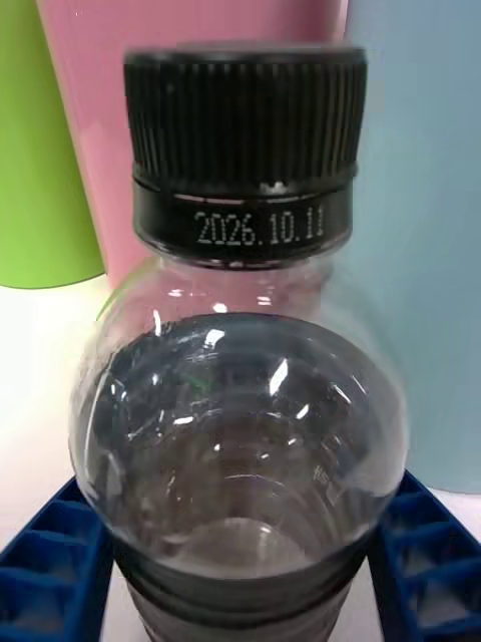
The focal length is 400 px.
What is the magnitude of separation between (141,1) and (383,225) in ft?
0.407

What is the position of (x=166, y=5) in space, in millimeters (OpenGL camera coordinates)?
(-26, 121, -147)

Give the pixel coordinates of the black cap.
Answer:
(246, 151)

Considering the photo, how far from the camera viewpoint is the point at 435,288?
141mm

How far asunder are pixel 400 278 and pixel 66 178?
25.6cm

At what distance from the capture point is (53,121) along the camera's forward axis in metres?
0.268

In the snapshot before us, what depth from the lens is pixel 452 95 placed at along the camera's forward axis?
0.359 feet

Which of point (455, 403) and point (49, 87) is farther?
point (49, 87)

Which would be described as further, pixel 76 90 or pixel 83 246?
pixel 83 246

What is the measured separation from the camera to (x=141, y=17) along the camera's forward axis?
0.493 ft

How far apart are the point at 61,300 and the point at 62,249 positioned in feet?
0.139

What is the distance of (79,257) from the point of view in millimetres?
336

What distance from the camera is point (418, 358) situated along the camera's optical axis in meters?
0.160

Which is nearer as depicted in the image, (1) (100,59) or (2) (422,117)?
(2) (422,117)

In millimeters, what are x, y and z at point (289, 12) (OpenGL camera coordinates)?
(21, 127, -158)

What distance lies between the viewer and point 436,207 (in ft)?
0.417

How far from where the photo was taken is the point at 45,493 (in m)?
0.193

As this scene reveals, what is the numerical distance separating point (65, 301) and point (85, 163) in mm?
151
